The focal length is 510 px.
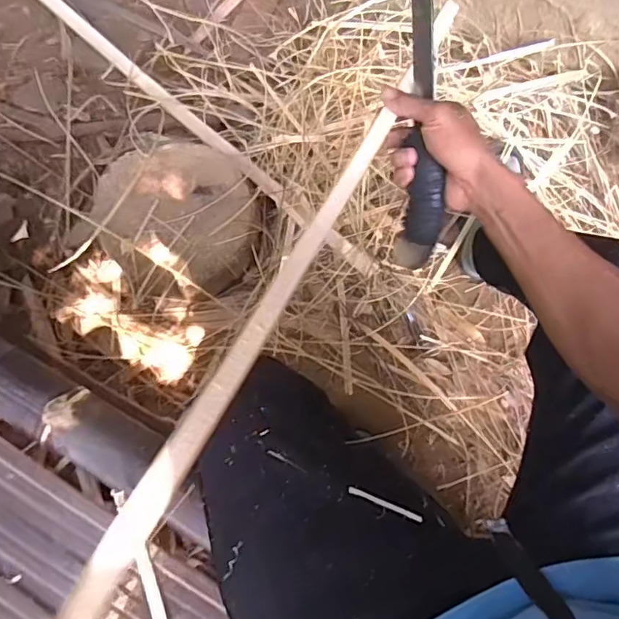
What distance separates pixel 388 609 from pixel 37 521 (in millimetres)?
367

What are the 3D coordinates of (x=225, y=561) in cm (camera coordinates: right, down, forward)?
(-6.7, 21.7, 51.5)

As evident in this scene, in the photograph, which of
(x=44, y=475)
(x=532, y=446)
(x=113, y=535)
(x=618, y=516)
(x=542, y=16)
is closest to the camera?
(x=113, y=535)

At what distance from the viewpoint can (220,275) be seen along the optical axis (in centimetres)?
90.6

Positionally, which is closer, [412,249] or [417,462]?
[412,249]

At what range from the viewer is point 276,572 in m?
0.486

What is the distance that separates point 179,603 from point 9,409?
27.1cm

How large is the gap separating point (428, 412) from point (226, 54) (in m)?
0.825

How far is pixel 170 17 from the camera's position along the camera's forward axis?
1.083m

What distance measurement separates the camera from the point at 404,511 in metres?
0.519

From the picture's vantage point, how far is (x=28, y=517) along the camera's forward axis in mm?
614

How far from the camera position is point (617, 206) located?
3.045ft

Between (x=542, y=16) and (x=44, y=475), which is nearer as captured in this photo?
(x=44, y=475)

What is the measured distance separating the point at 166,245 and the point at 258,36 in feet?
1.667

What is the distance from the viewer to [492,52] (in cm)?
93.2

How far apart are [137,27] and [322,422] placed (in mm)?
980

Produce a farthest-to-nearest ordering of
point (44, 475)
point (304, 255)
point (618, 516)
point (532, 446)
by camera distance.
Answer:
1. point (44, 475)
2. point (532, 446)
3. point (618, 516)
4. point (304, 255)

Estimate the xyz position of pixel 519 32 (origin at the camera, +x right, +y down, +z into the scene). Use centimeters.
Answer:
(42.1, -55.7, 91.4)

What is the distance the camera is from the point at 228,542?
1.686 ft

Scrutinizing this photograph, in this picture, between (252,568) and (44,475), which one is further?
(44,475)

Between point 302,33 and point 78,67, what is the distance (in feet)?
1.550

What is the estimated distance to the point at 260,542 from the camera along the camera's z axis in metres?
0.499

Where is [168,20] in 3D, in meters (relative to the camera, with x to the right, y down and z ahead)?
(-0.297, -0.622, 1.084)
